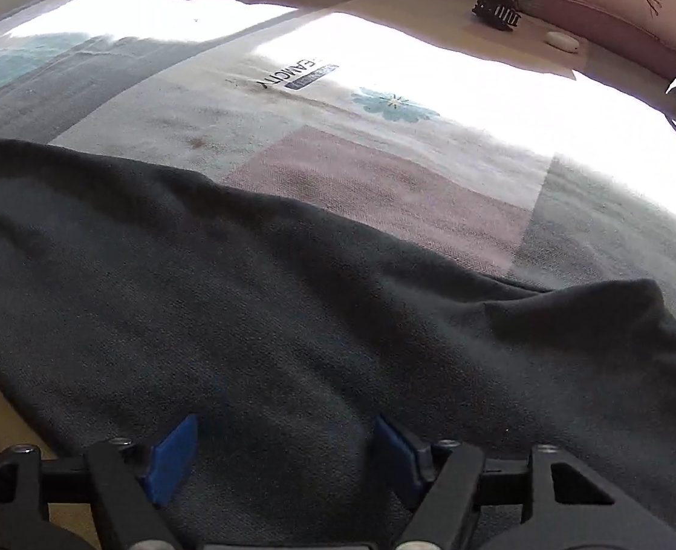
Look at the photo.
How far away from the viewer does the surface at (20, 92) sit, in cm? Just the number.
39.0

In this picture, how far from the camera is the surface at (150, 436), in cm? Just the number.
15.0

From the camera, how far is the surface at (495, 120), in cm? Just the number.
35.4

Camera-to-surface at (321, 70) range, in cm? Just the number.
39.5

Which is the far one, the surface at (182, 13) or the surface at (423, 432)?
surface at (182, 13)

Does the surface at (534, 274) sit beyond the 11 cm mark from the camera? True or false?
true

